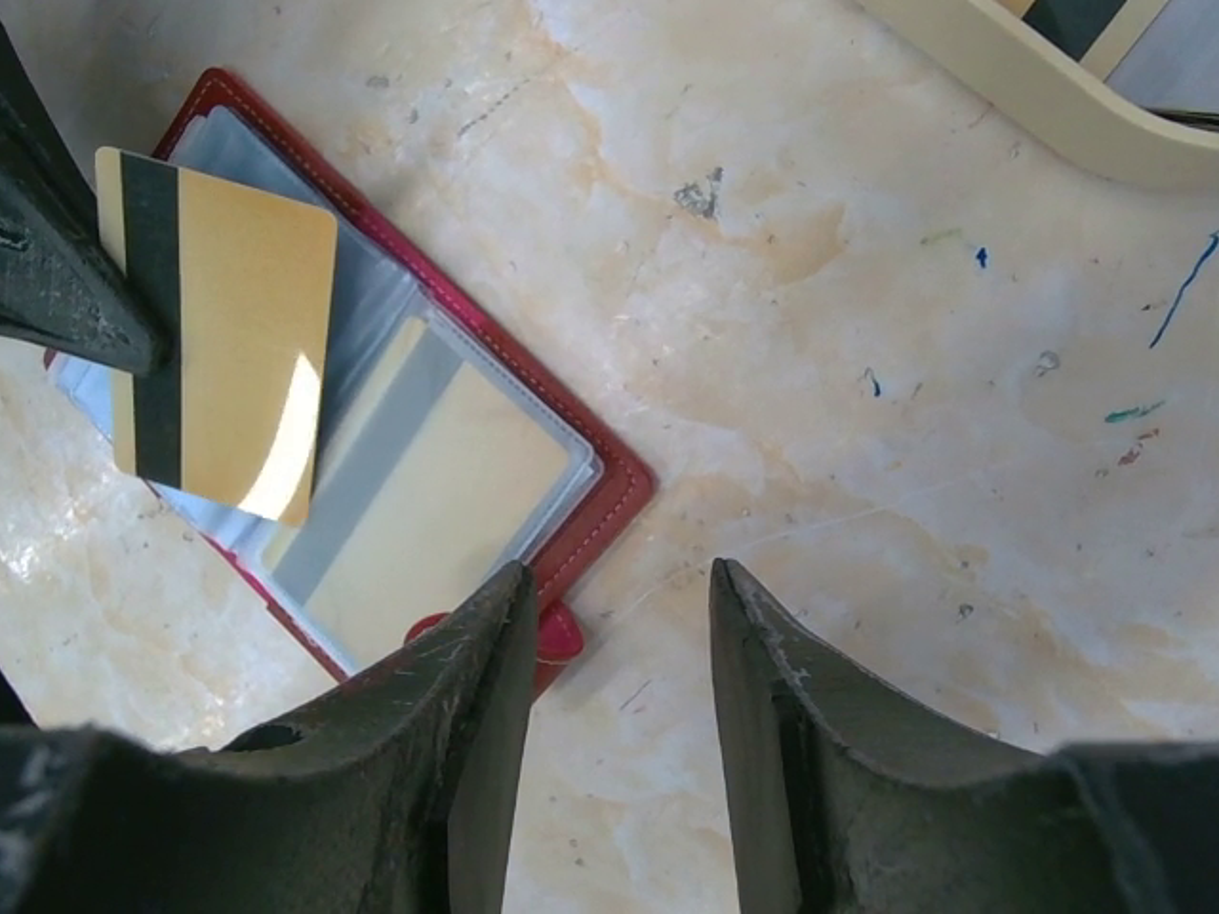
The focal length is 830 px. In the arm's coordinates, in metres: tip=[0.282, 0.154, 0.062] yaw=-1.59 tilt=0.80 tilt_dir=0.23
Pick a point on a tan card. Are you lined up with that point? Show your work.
Tan card: pixel (410, 486)
Where the gripper would land if lowered vertically: (677, 529)
Gap right in the picture ≈ -0.066 m
Gap up in the picture ≈ 0.009 m
Picture right, in the arm's axes = (cos(yaw), sin(yaw)) = (cos(-1.59), sin(-1.59)) = (-0.019, -1.000)
Picture up, in the arm's axes = (-sin(yaw), cos(yaw)) = (1.000, -0.019)
Move = gap right × picture right + gap up × picture up = -0.066 × (-0.019, -1.000) + 0.009 × (1.000, -0.019) = (0.010, 0.066) m
New position = tip + move = (0.282, 0.154) + (0.010, 0.066) = (0.292, 0.220) m
Distance to move = √(0.010² + 0.066²) = 0.067 m
Lined up (within 0.02 m)? 0.067 ≥ 0.02, so no
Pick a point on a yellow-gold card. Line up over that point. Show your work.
Yellow-gold card: pixel (218, 330)
Where the gripper would land if lowered vertically: (677, 529)
Gap right in the picture ≈ -0.108 m
Gap up in the picture ≈ 0.046 m
Picture right, in the arm's axes = (cos(yaw), sin(yaw)) = (cos(-1.59), sin(-1.59)) = (-0.019, -1.000)
Picture up, in the arm's axes = (-sin(yaw), cos(yaw)) = (1.000, -0.019)
Move = gap right × picture right + gap up × picture up = -0.108 × (-0.019, -1.000) + 0.046 × (1.000, -0.019) = (0.048, 0.107) m
New position = tip + move = (0.282, 0.154) + (0.048, 0.107) = (0.330, 0.261) m
Distance to move = √(0.048² + 0.107²) = 0.117 m
Lined up to begin with (within 0.02 m)? 0.117 ≥ 0.02, so no
